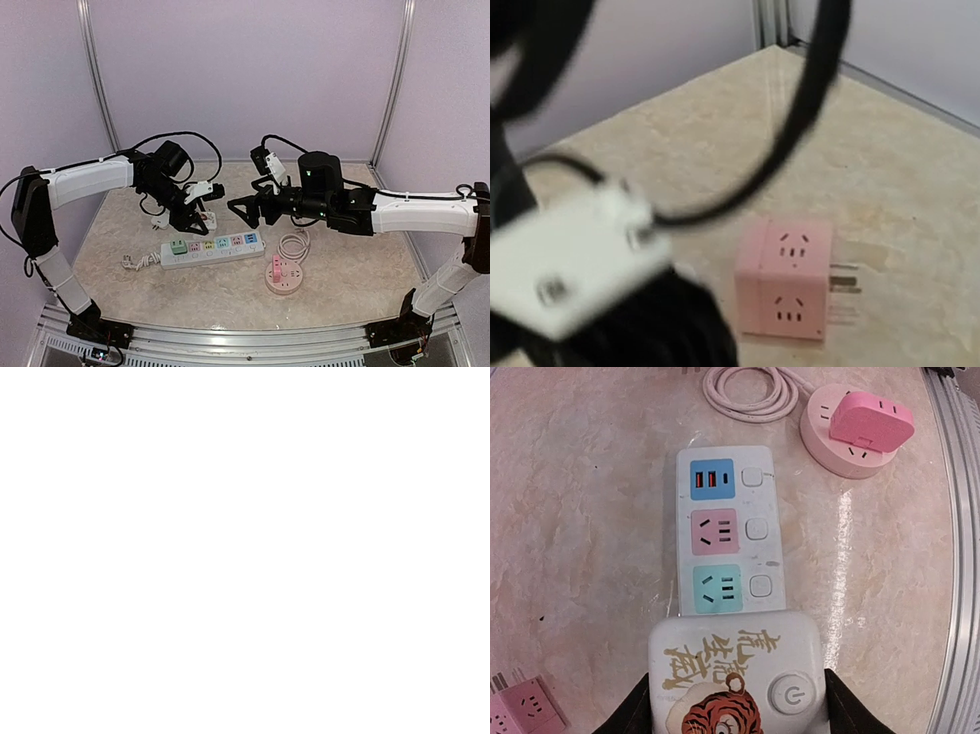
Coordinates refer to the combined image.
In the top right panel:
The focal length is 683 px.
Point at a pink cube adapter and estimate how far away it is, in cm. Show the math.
Pixel: (783, 283)
Edges: (776, 336), (788, 219)
Apparent size = √((788 - 776)² + (336 - 219)²) = 118 px
Real size ≈ 7.9 cm
Depth = focal length · real size / apparent size = 683 · 7.9 / 118 = 45.7 cm
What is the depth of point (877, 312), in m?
0.458
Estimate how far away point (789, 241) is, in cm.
43.8
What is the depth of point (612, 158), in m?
0.656
